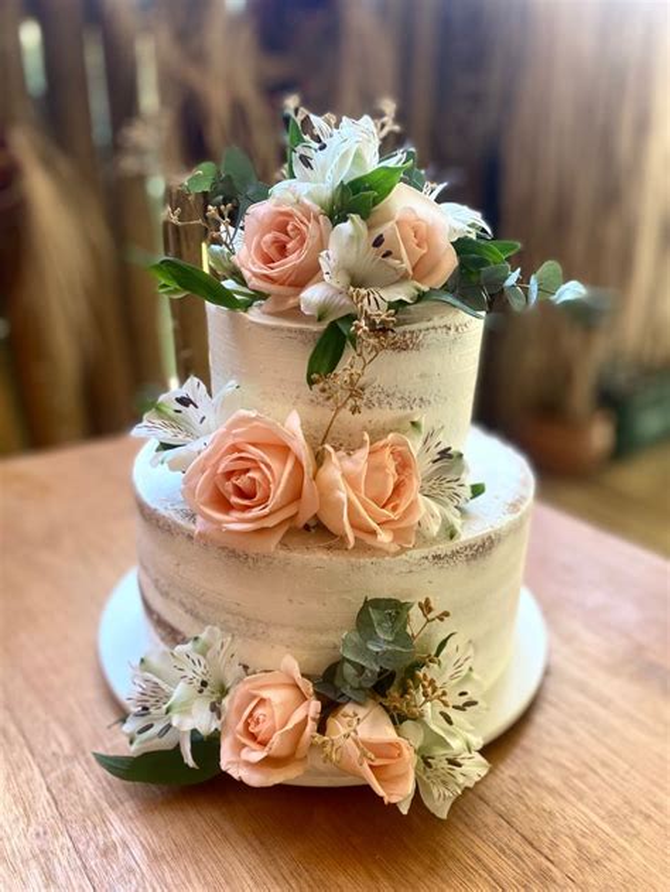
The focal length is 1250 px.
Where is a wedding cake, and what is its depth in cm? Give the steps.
Location: (330, 485)
Opposite edges: (307, 779), (363, 118)
Apparent size = sqrt((363 - 307)^2 + (779 - 118)^2) = 663 px
True size ≈ 33.3 cm
Depth = focal length * true size / apparent size = 1250 * 33.3 / 663 = 62.8 cm
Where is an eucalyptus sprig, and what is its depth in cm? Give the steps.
Location: (380, 650)
Opposite edges: (327, 697), (431, 605)
Apparent size = sqrt((431 - 327)^2 + (697 - 605)^2) = 139 px
True size ≈ 6.9 cm
Depth = focal length * true size / apparent size = 1250 * 6.9 / 139 = 62.1 cm
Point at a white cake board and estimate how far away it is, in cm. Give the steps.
Location: (492, 723)
Opposite edges: (98, 642), (539, 684)
Apparent size = sqrt((539 - 98)^2 + (684 - 642)^2) = 443 px
True size ≈ 27.1 cm
Depth = focal length * true size / apparent size = 1250 * 27.1 / 443 = 76.5 cm
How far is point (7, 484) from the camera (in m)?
1.04
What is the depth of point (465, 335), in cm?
64.7
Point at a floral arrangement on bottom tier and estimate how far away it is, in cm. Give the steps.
Location: (313, 717)
Opposite edges: (95, 754), (482, 706)
Apparent size = sqrt((482 - 95)^2 + (754 - 706)^2) = 390 px
True size ≈ 19.4 cm
Depth = focal length * true size / apparent size = 1250 * 19.4 / 390 = 62.2 cm
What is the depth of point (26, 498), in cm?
101.1
